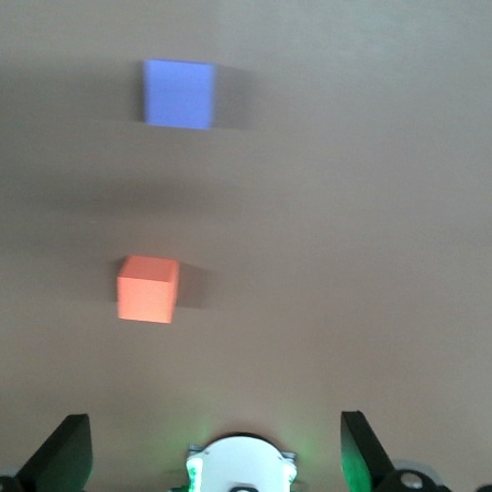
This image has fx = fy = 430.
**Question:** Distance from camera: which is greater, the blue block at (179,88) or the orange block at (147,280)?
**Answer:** The orange block.

